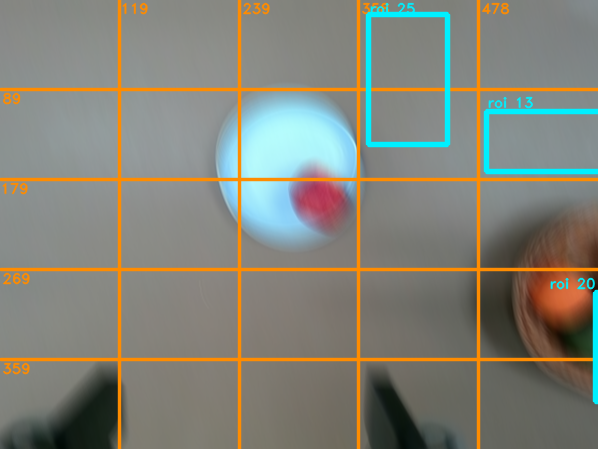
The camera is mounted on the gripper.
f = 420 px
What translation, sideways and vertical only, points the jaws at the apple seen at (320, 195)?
Right: 7.5 cm and up: 9.2 cm
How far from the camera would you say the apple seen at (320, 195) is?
Roughly 56.2 cm
